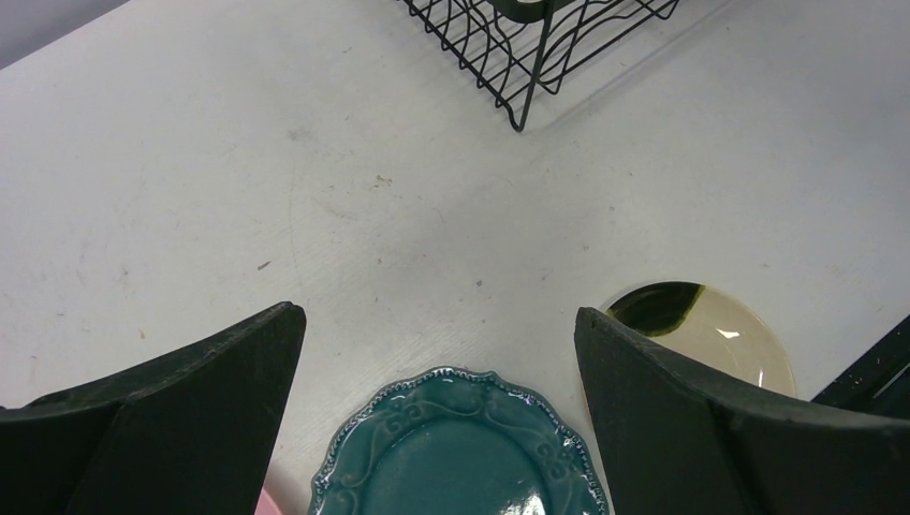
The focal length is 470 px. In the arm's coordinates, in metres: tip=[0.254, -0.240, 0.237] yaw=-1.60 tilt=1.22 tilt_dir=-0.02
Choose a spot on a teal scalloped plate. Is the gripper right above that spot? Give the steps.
Teal scalloped plate: at (456, 445)
Going straight down, the gripper lands at: (456, 377)
Offset right in the picture ≈ 0.000 m
Offset up in the picture ≈ -0.048 m
Picture right, in the arm's axes = (cos(yaw), sin(yaw)) = (cos(-1.60), sin(-1.60)) = (-0.029, -1.000)
Picture up, in the arm's axes = (-sin(yaw), cos(yaw)) = (1.000, -0.029)
Move = offset right × picture right + offset up × picture up = 0.000 × (-0.029, -1.000) + (-0.048) × (1.000, -0.029) = (-0.048, 0.001) m
Goal = tip + move = (0.254, -0.240) + (-0.048, 0.001) = (0.206, -0.239) m
Distance to move = √((-0.048)² + 0.001²) = 0.048 m
Lined up (within 0.02 m)? 0.048 ≥ 0.02, so no
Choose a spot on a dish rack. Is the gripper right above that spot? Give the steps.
Dish rack: at (519, 42)
Going straight down, the gripper lands at: (456, 377)
Offset right in the picture ≈ 0.061 m
Offset up in the picture ≈ 0.318 m
Picture right, in the arm's axes = (cos(yaw), sin(yaw)) = (cos(-1.60), sin(-1.60)) = (-0.029, -1.000)
Picture up, in the arm's axes = (-sin(yaw), cos(yaw)) = (1.000, -0.029)
Move = offset right × picture right + offset up × picture up = 0.061 × (-0.029, -1.000) + 0.318 × (1.000, -0.029) = (0.316, -0.070) m
Goal = tip + move = (0.254, -0.240) + (0.316, -0.070) = (0.570, -0.310) m
Distance to move = √(0.316² + (-0.070)²) = 0.324 m
Lined up (within 0.02 m)? 0.324 ≥ 0.02, so no
